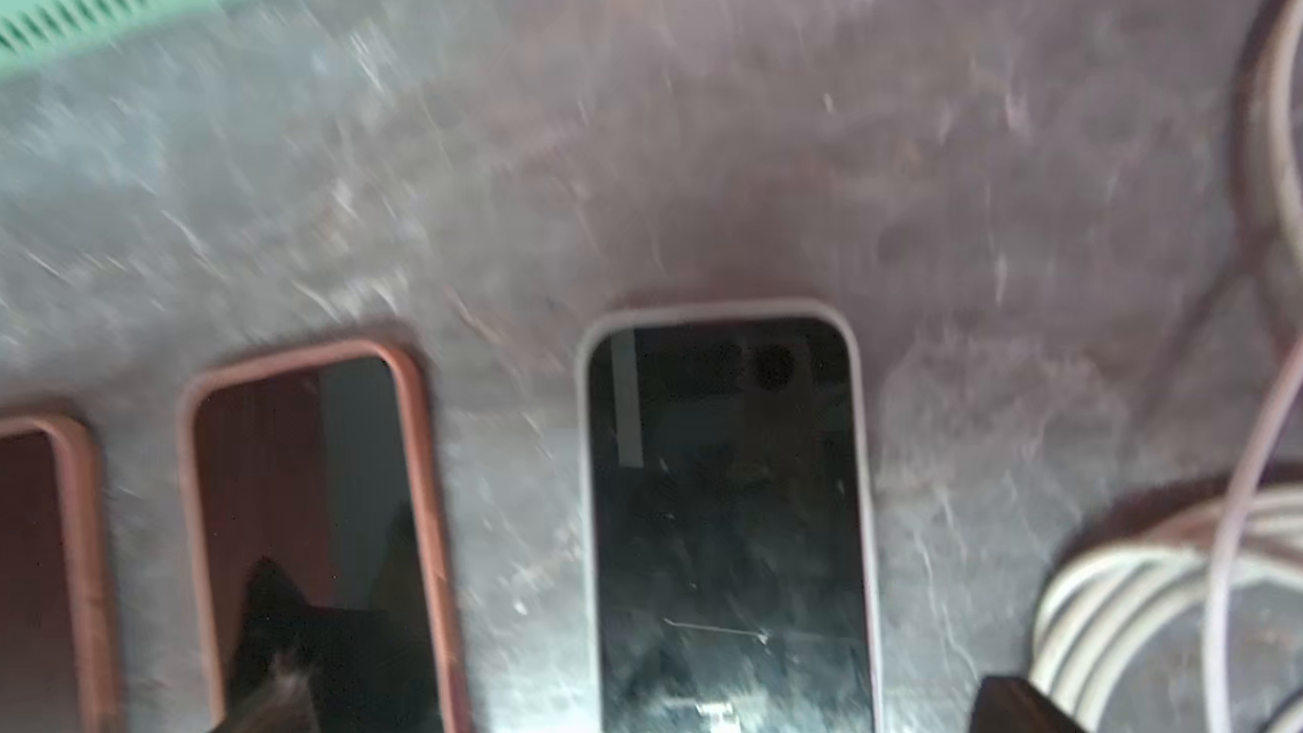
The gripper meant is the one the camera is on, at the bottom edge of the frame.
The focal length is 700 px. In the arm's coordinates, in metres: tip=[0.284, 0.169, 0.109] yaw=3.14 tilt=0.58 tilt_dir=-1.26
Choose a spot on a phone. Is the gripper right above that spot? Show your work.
Phone: pixel (723, 459)
Where the gripper would land: (706, 559)
Error right in the image ≈ 0.005 m
Error up in the image ≈ 0.025 m
Image right, in the arm's axes = (cos(yaw), sin(yaw)) = (cos(3.14), sin(3.14)) = (-1.000, 0.002)
Image up, in the arm's axes = (-sin(yaw), cos(yaw)) = (-0.002, -1.000)
Move = error right × image right + error up × image up = 0.005 × (-1.000, 0.002) + 0.025 × (-0.002, -1.000) = (-0.005, -0.025) m
Target = tip + move = (0.284, 0.169) + (-0.005, -0.025) = (0.279, 0.144) m
Distance to move = √((-0.005)² + (-0.025)²) = 0.025 m
Lined up (within 0.02 m)? 0.025 ≥ 0.02, so no
